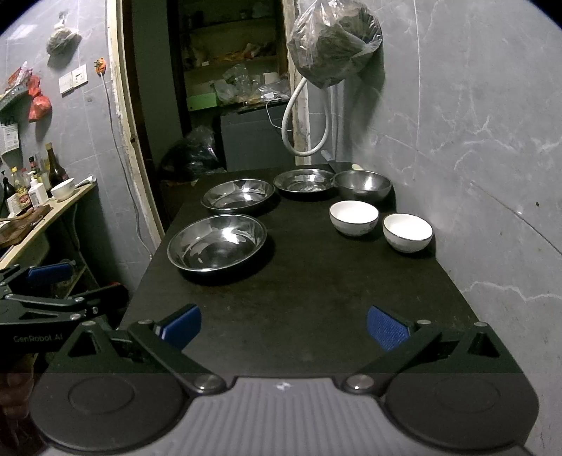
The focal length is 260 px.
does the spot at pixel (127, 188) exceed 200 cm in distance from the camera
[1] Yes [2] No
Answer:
[2] No
